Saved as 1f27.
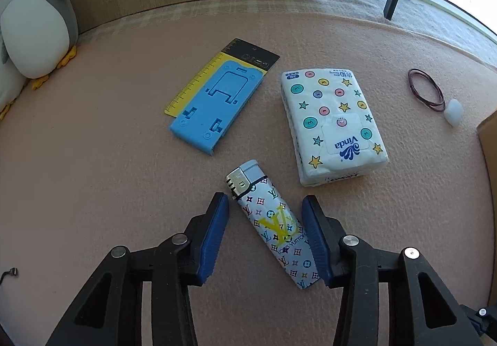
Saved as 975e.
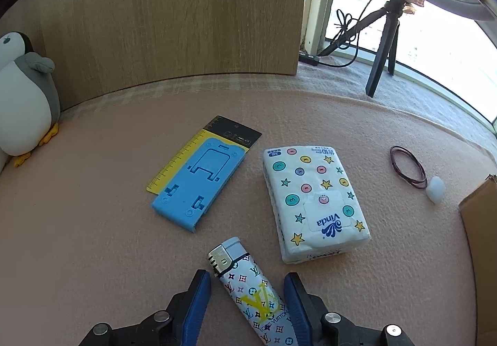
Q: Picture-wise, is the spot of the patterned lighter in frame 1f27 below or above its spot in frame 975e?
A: Above
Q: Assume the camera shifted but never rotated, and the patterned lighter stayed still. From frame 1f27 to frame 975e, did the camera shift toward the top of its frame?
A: Yes
